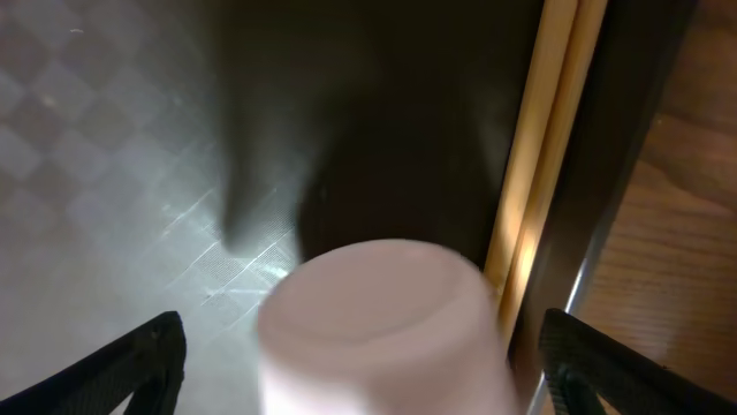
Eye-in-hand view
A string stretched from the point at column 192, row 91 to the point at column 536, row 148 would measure 0.10 metres.
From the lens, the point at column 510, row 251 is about 0.12 metres away.
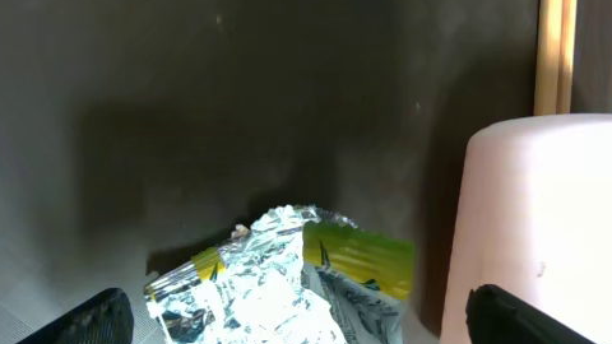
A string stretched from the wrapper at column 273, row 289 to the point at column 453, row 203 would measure 0.08 metres.
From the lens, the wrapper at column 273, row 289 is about 0.13 metres away.
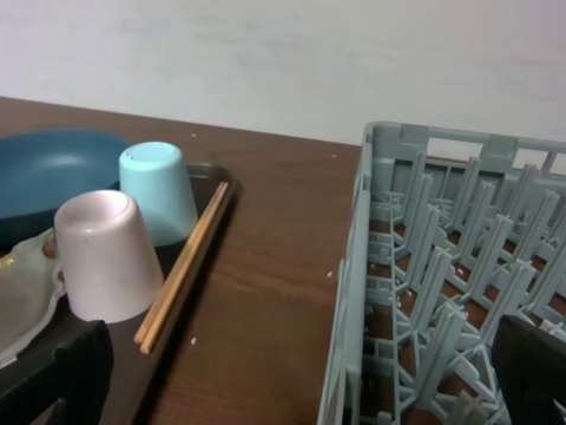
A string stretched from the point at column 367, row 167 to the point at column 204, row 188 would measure 0.23 metres.
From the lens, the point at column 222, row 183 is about 0.48 metres away.
